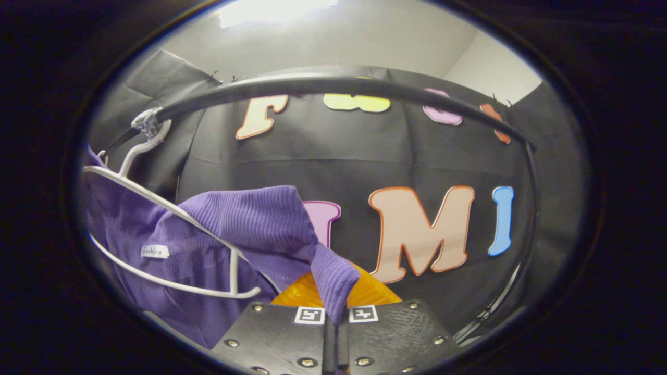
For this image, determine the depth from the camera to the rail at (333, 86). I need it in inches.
3.6 in
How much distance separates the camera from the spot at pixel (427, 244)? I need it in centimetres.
36.3 cm
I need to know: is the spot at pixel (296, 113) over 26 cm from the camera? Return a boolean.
true
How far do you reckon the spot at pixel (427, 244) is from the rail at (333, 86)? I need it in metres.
0.434 m
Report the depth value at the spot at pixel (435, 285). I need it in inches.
13.4 in
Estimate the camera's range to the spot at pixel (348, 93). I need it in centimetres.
9.5 cm
